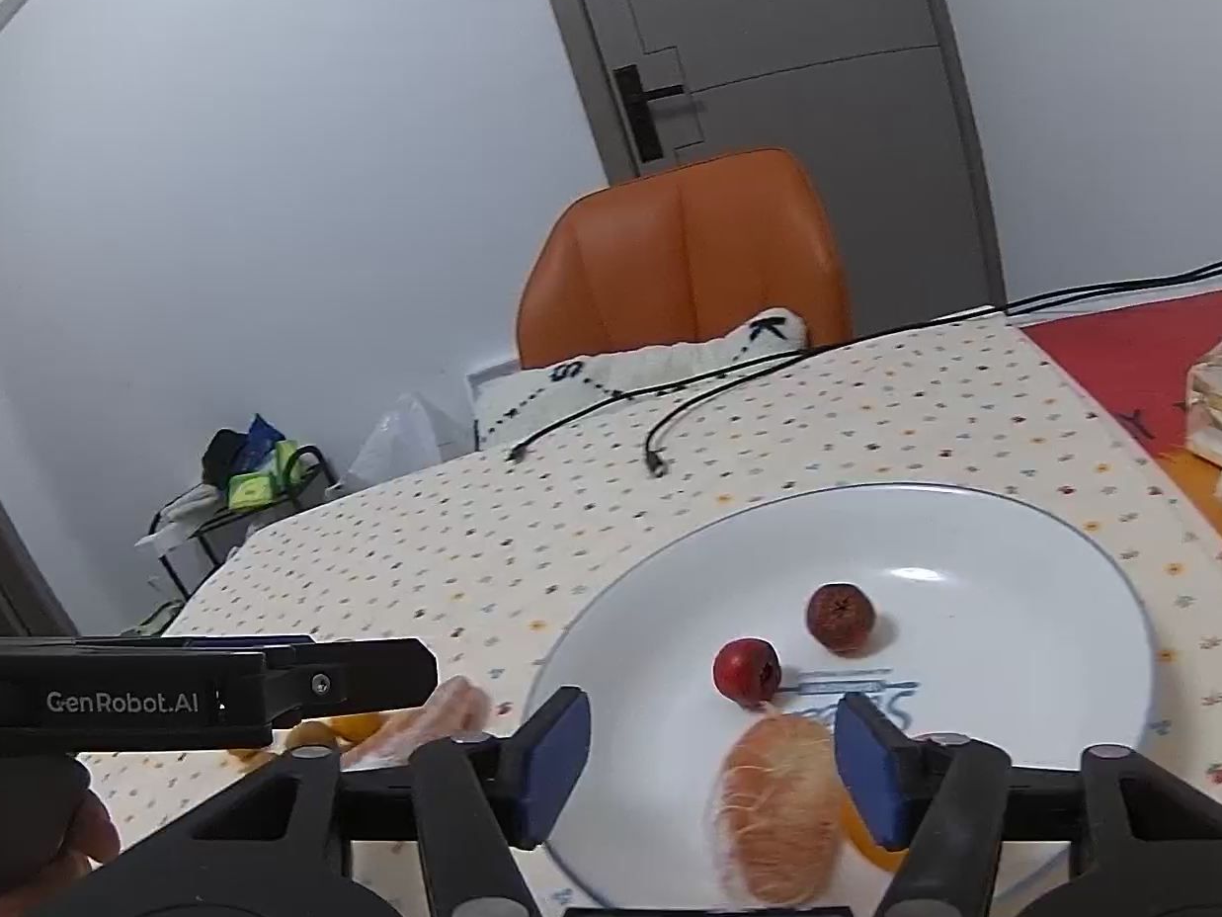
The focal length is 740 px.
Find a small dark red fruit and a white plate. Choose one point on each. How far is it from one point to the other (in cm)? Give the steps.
Small dark red fruit: pixel (745, 667), depth ≈ 25.8 cm
White plate: pixel (1009, 635), depth ≈ 24.5 cm
Offset across the image ≈ 9.4 cm
Depth offset = 25.8 - 24.5 = 1.3 cm
Total distance = √(offset across the image² + depth offset²) = √(9.4² + 1.3²) = 9.5 cm
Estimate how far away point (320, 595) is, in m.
0.467
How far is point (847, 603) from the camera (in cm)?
26.9
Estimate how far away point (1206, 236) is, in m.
0.816
